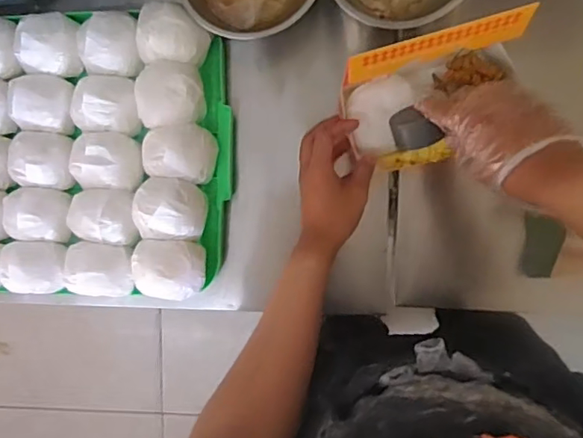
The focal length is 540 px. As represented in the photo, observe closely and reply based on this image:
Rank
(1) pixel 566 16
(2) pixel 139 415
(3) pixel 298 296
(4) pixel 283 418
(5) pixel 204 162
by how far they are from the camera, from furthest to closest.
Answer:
(2) pixel 139 415 → (1) pixel 566 16 → (5) pixel 204 162 → (3) pixel 298 296 → (4) pixel 283 418

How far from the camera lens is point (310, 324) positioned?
0.539 metres

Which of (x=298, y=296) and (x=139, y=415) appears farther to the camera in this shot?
(x=139, y=415)

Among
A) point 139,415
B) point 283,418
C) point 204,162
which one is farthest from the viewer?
point 139,415

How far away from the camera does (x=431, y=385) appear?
534 mm

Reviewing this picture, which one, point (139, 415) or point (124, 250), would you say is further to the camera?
point (139, 415)

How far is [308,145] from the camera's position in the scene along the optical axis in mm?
631

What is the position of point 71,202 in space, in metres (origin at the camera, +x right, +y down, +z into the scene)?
(-0.283, -0.021, 0.662)

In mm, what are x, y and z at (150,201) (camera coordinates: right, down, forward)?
(-169, -20, 623)

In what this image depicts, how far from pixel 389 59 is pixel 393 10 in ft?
0.583

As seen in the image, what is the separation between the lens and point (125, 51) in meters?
0.662

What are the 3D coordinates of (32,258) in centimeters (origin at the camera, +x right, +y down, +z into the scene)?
(-32.9, 5.1, 64.9)

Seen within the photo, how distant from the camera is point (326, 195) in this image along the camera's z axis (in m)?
0.581

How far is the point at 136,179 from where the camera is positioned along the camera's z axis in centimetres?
66.8

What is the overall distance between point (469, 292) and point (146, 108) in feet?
1.871

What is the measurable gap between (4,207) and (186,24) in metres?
0.329

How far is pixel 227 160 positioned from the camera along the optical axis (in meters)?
0.676

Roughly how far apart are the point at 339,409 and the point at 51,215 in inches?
16.33

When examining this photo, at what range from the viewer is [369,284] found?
84.9 cm

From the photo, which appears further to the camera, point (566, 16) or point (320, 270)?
point (566, 16)

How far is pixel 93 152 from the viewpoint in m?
0.644

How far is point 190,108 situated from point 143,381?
1172 millimetres

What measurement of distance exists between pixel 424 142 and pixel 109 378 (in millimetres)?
1299
